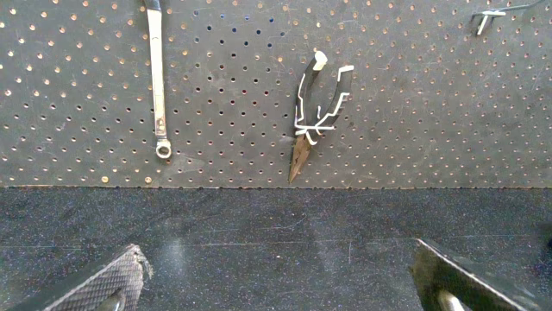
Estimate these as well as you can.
Under 0.15 m from my fingertips to the wrench at pixel (164, 151)? Answer in JSON.
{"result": false}
What direction, left or right, puts the gripper in line with the pegboard at pixel (443, 124)? Answer in JSON.
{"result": "right"}
What depth would a depth sensor at the camera report for the pegboard at pixel (443, 124) (m)? Answer in JSON.
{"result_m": 0.375}
